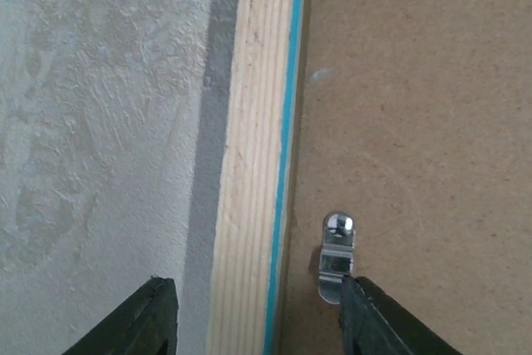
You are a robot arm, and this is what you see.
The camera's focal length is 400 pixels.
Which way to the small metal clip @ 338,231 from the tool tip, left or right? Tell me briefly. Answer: I'm going with right.
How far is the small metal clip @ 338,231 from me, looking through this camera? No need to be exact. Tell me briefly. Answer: 4 inches from the camera.
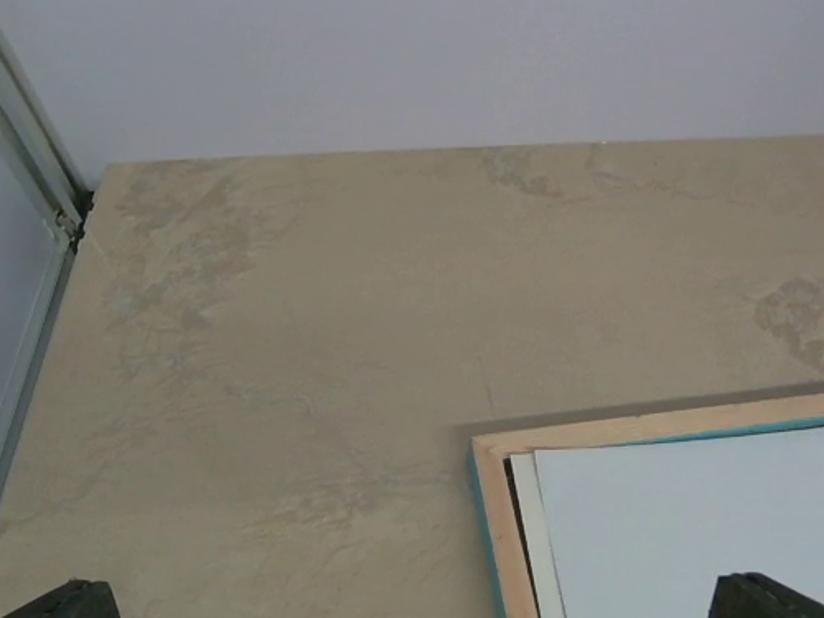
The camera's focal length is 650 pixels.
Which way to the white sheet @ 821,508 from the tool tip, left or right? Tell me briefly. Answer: I'm going with right.
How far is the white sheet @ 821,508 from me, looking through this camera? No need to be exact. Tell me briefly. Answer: 13 inches from the camera.
